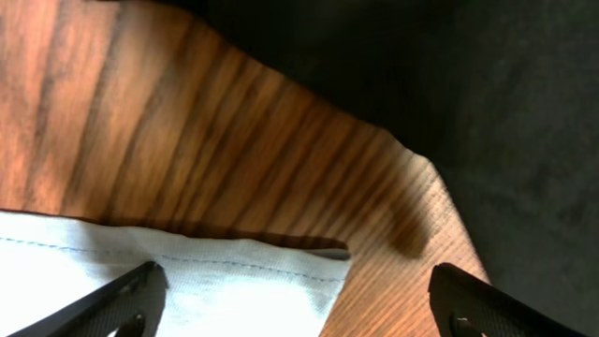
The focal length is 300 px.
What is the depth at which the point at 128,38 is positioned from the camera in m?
0.063

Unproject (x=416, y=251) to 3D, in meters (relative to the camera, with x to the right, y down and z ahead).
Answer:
(0.040, 0.028, 0.101)

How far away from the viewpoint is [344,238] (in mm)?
95

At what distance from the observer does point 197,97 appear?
7.0 cm

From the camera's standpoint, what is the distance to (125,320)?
0.245ft

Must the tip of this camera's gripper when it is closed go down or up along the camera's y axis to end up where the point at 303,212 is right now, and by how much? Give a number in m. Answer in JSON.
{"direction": "up", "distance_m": 0.022}

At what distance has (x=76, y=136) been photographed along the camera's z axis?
0.237ft

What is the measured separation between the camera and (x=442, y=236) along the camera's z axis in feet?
0.323

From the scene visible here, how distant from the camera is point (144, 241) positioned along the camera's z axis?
8.8cm

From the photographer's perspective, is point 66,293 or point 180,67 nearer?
point 180,67

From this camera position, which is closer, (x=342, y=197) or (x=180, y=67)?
(x=180, y=67)

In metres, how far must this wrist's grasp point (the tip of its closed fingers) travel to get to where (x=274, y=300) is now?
0.016

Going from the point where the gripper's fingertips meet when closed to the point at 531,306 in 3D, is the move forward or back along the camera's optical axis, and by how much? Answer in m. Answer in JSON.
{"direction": "forward", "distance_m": 0.023}

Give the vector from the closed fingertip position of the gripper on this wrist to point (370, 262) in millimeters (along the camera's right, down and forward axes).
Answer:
(25, -3, 7)

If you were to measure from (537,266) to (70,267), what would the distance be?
0.509ft

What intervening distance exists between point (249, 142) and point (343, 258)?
0.048 metres

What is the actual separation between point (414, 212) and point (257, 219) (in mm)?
47

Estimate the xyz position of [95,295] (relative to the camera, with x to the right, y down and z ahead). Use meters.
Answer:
(-0.046, 0.029, 0.068)

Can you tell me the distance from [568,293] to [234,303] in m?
0.126

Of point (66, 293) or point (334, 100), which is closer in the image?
point (334, 100)

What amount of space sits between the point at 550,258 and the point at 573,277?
0.016 m

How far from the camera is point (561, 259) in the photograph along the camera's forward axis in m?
0.105

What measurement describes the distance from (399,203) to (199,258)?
0.206 ft

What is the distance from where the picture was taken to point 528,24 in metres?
0.065

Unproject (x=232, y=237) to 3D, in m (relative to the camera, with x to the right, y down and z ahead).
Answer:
(-0.019, 0.021, 0.092)
